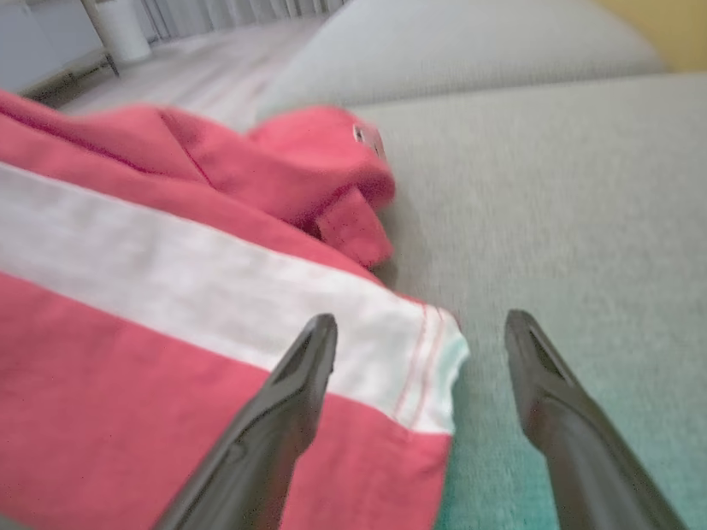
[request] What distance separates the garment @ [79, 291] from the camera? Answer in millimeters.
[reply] 145 millimeters
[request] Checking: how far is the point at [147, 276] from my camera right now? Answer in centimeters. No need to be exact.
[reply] 15 centimeters
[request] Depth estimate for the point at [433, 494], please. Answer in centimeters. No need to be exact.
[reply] 10 centimeters
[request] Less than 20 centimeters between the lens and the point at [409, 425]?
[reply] yes
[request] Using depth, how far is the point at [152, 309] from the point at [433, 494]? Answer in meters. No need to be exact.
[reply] 0.10 meters
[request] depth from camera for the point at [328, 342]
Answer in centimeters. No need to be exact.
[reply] 10 centimeters
